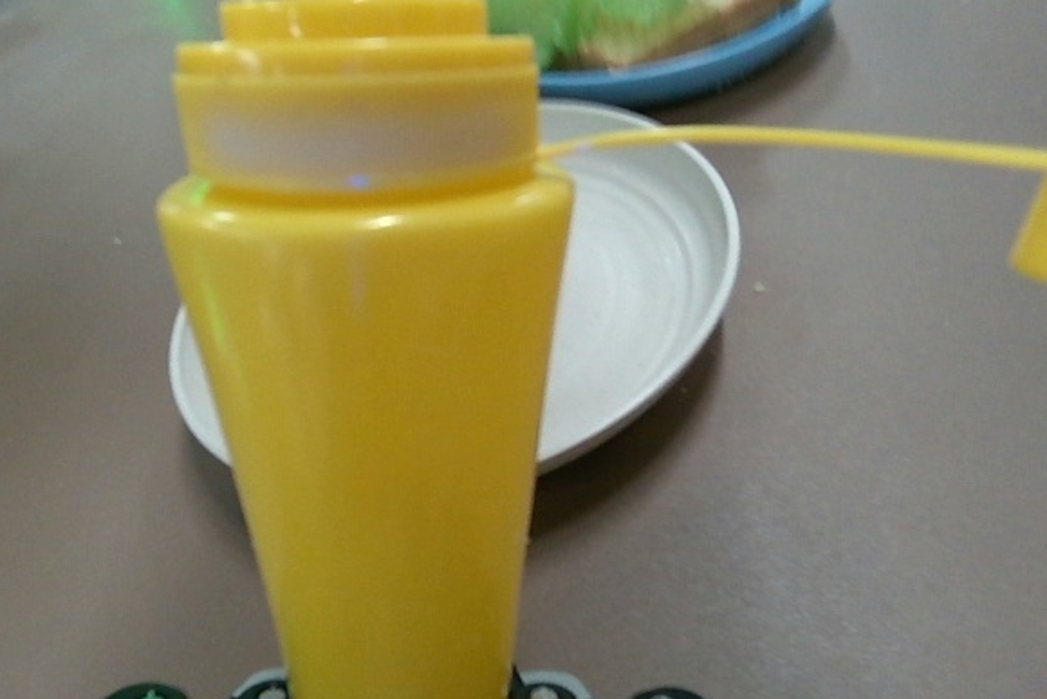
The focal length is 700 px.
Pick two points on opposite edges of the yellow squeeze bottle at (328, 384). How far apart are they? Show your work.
Physical size ~ 3.7 cm
Edges: (208, 370), (539, 411)
Apparent size = sqrt((539 - 208)**2 + (411 - 370)**2) = 334 px
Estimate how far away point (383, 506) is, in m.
0.07
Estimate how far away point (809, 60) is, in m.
0.35
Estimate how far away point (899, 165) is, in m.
0.27
